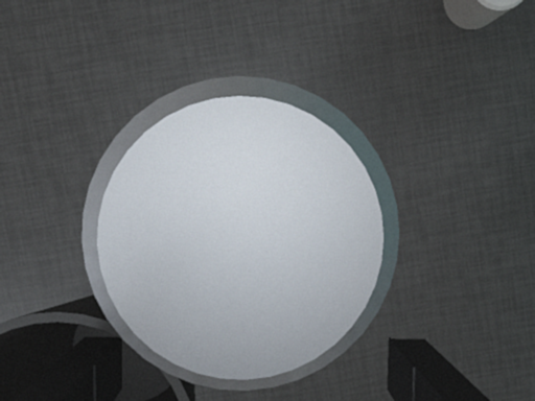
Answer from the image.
tip-to-pixel [279, 13] offset ... right by 1.1 cm, up by 14.3 cm and forward by 6.1 cm
distance, fingertips to the can at [240, 233] ... 9.0 cm
the cup at [57, 337] forward separation from the jaw tips along the gripper's axis ... 4.4 cm
